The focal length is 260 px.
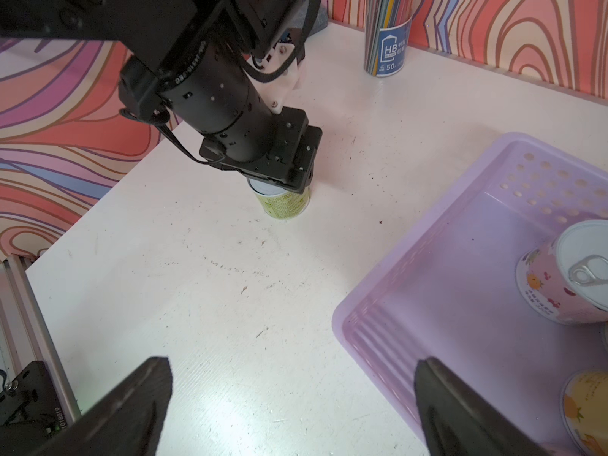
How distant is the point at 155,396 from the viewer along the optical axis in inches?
3.33

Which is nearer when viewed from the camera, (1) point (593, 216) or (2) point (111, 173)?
(1) point (593, 216)

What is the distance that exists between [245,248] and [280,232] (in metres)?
0.053

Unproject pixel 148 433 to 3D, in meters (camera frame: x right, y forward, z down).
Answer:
(-0.050, 0.081, 0.062)

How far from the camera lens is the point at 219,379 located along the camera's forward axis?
0.292m

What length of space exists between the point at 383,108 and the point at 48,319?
592 mm

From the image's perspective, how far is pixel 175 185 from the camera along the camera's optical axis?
42.7 centimetres

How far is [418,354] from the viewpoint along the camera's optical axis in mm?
269

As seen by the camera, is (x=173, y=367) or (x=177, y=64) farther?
(x=173, y=367)

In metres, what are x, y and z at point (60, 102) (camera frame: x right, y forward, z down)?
(-0.372, 0.378, -0.179)

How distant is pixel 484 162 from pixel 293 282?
0.235 m

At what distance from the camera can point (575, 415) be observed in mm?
216

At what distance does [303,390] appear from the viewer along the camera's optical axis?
27.4 cm

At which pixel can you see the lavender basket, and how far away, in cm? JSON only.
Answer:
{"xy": [343, 315], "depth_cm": 21.7}

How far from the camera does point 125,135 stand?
0.457 metres

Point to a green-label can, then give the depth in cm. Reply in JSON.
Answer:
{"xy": [285, 205], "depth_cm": 32.9}

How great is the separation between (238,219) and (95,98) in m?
0.311

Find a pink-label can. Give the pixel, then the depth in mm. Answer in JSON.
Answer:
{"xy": [596, 272], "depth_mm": 218}

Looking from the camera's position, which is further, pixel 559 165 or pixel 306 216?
pixel 306 216

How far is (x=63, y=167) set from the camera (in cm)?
40.9
